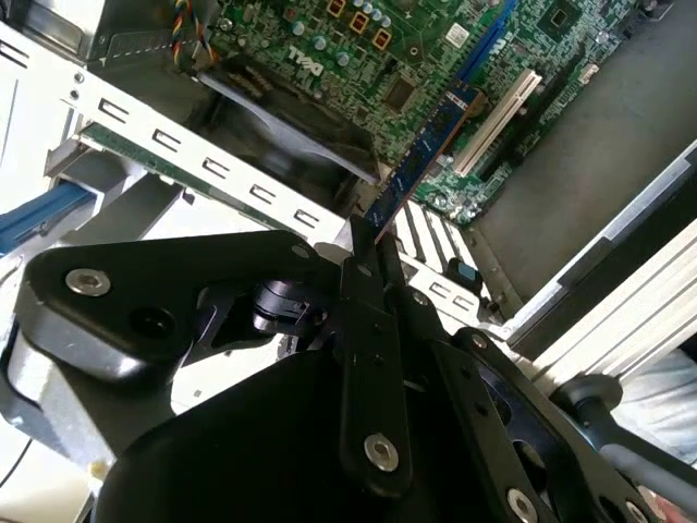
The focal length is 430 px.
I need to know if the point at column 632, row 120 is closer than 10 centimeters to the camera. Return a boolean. false
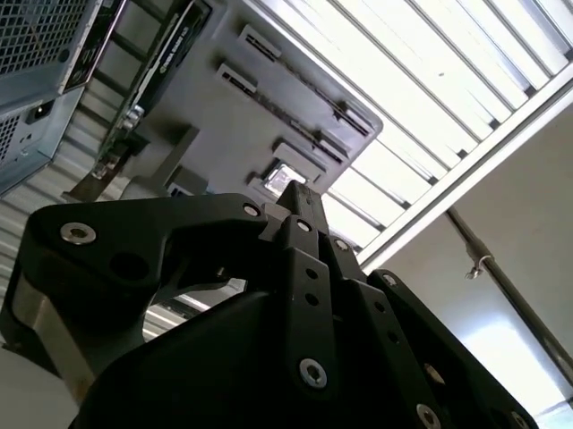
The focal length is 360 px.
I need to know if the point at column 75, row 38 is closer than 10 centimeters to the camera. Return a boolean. false
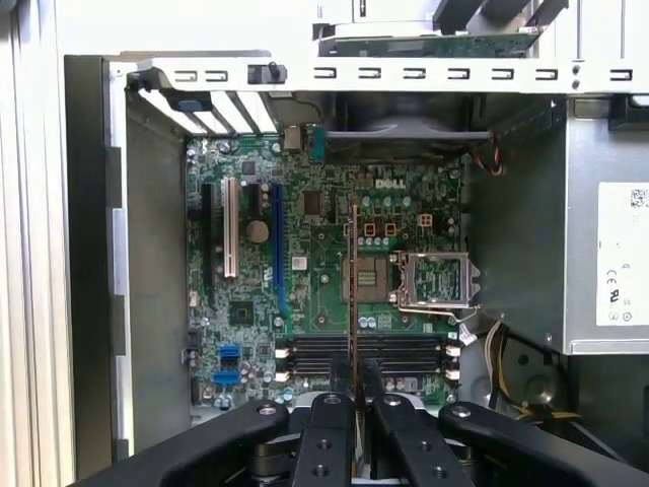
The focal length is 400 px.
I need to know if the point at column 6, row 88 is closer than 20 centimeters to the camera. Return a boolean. false
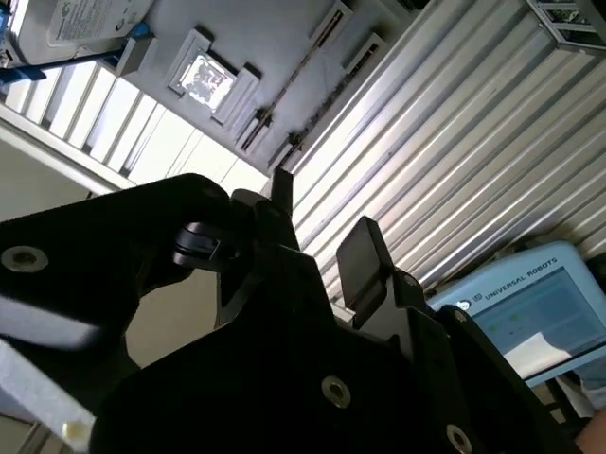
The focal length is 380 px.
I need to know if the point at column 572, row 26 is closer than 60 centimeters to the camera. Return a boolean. true
